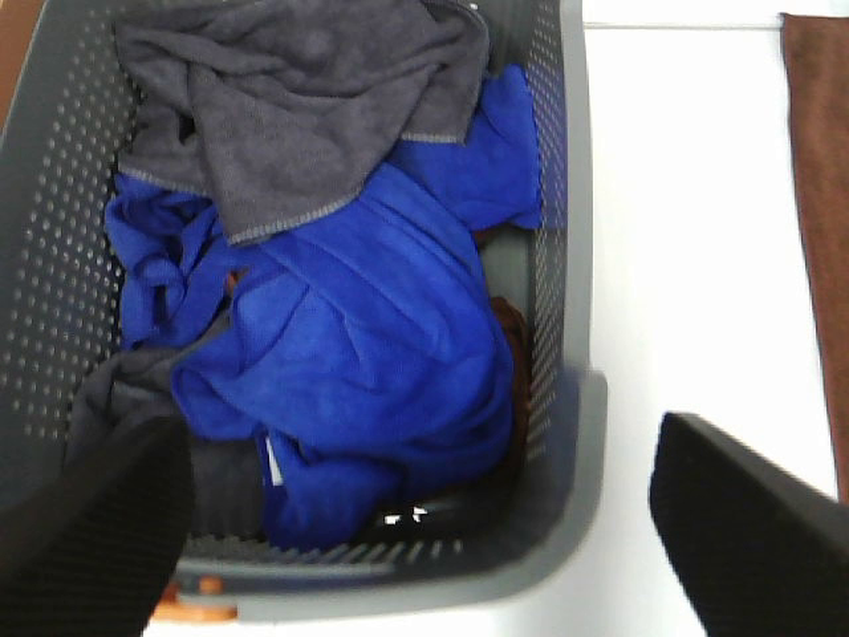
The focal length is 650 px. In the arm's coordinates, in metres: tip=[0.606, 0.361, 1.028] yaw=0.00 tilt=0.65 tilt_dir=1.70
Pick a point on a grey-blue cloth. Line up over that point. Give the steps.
Grey-blue cloth: pixel (279, 100)
Going straight down, the gripper lands at: (453, 474)
Error right in the image ≈ -0.108 m
Error up in the image ≈ 0.224 m
Image right, in the arm's axes = (cos(yaw), sin(yaw)) = (cos(0.00), sin(0.00)) = (1.000, 0.000)
Image up, in the arm's axes = (-sin(yaw), cos(yaw)) = (0.000, 1.000)
Move = error right × image right + error up × image up = -0.108 × (1.000, 0.000) + 0.224 × (0.000, 1.000) = (-0.108, 0.224) m
Target = tip + move = (0.606, 0.361) + (-0.108, 0.224) = (0.498, 0.585) m
Length of the move = √((-0.108)² + 0.224²) = 0.249 m
Lined up before moving (within 0.02 m)? 0.249 ≥ 0.02, so no
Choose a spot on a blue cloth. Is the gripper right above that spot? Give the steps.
Blue cloth: pixel (361, 357)
Going straight down, the gripper lands at: (453, 474)
Error right in the image ≈ -0.047 m
Error up in the image ≈ 0.057 m
Image right, in the arm's axes = (cos(yaw), sin(yaw)) = (cos(0.00), sin(0.00)) = (1.000, 0.000)
Image up, in the arm's axes = (-sin(yaw), cos(yaw)) = (0.000, 1.000)
Move = error right × image right + error up × image up = -0.047 × (1.000, 0.000) + 0.057 × (0.000, 1.000) = (-0.047, 0.057) m
Target = tip + move = (0.606, 0.361) + (-0.047, 0.057) = (0.559, 0.418) m
Length of the move = √((-0.047)² + 0.057²) = 0.074 m
Lined up (within 0.02 m)? 0.074 ≥ 0.02, so no
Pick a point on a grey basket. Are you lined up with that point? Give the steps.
Grey basket: pixel (69, 122)
Going straight down, the gripper lands at: (453, 474)
Error right in the image ≈ -0.202 m
Error up in the image ≈ 0.178 m
Image right, in the arm's axes = (cos(yaw), sin(yaw)) = (cos(0.00), sin(0.00)) = (1.000, 0.000)
Image up, in the arm's axes = (-sin(yaw), cos(yaw)) = (0.000, 1.000)
Move = error right × image right + error up × image up = -0.202 × (1.000, 0.000) + 0.178 × (0.000, 1.000) = (-0.202, 0.178) m
Target = tip + move = (0.606, 0.361) + (-0.202, 0.178) = (0.404, 0.539) m
Length of the move = √((-0.202)² + 0.178²) = 0.269 m
Lined up (within 0.02 m)? 0.269 ≥ 0.02, so no
